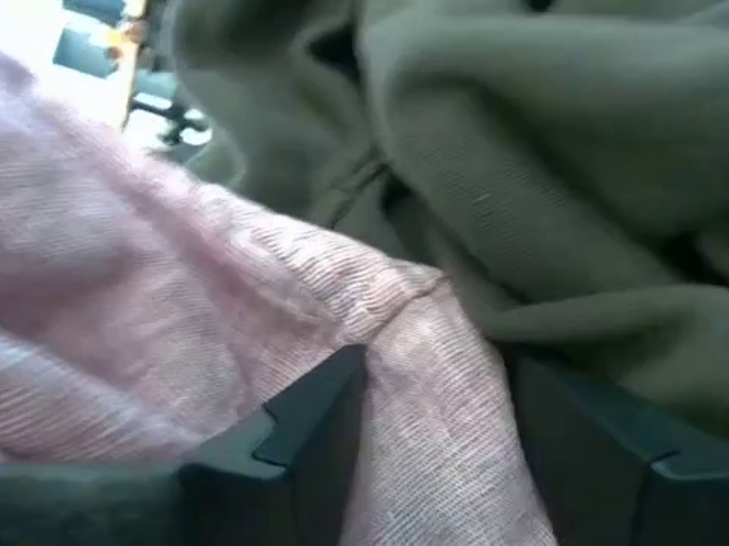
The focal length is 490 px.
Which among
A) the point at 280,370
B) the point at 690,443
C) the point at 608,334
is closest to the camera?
the point at 690,443

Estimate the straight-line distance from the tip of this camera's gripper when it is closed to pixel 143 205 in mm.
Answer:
78

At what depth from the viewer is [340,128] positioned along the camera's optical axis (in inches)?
5.22

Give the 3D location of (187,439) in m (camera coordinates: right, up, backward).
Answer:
(-0.033, -0.032, -0.095)

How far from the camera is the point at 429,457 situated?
0.091m

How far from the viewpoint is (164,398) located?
103mm

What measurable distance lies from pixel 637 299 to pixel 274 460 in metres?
0.064

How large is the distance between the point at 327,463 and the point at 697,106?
79 millimetres

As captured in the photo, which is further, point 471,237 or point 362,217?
point 362,217

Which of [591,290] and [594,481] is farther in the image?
[591,290]

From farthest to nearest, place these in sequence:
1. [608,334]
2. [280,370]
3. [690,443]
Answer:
[280,370] > [608,334] > [690,443]

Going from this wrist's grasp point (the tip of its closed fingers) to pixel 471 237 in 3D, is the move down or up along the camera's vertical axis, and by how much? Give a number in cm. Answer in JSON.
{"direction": "up", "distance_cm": 2.7}

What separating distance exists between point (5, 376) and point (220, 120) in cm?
8.3

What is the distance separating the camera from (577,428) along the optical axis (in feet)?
0.242

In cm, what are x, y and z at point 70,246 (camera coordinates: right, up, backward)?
(-6.2, 0.6, -10.8)

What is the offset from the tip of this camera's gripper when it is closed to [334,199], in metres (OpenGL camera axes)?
(-0.025, 0.039, -0.020)

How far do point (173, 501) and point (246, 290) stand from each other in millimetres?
75

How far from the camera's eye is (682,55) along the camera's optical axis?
0.248ft

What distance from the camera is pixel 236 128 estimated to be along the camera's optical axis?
0.140m

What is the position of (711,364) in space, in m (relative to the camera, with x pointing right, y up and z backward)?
(0.056, -0.015, -0.075)

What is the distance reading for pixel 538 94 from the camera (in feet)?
0.279

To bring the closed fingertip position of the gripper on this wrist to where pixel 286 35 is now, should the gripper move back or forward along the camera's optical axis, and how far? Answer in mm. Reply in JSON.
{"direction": "forward", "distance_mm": 33}

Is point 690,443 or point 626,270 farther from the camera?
point 626,270

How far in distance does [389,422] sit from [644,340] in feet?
0.160

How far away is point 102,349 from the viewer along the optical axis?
107 mm

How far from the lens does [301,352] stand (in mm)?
106
